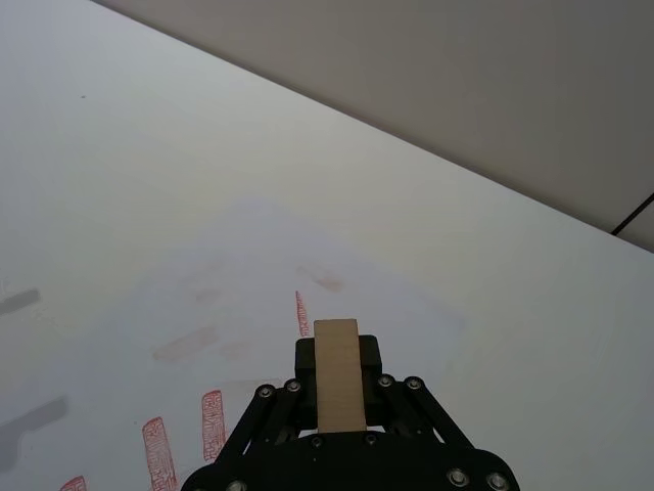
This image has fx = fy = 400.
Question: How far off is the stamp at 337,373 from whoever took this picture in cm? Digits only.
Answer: 15.0

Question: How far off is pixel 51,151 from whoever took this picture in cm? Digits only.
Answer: 35.0

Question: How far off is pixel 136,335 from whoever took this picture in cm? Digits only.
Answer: 26.4

